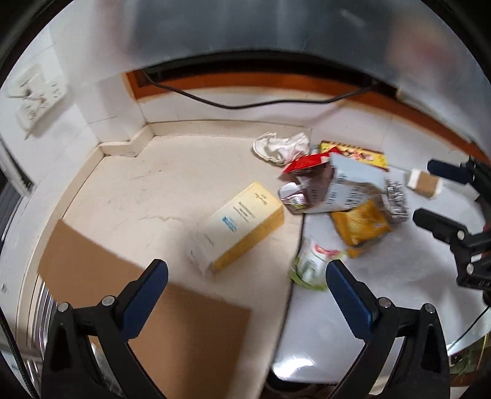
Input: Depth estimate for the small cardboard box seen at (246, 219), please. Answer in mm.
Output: Depth: 227 mm.
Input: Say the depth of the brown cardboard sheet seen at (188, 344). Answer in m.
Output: The brown cardboard sheet seen at (188, 344) sits about 0.175 m away.
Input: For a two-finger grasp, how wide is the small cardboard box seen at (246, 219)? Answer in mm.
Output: Probably around 63 mm.
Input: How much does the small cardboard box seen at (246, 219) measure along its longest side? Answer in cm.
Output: Looks like 13.0 cm.
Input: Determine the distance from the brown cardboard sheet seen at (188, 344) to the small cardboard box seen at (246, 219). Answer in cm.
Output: About 17.1 cm apart.
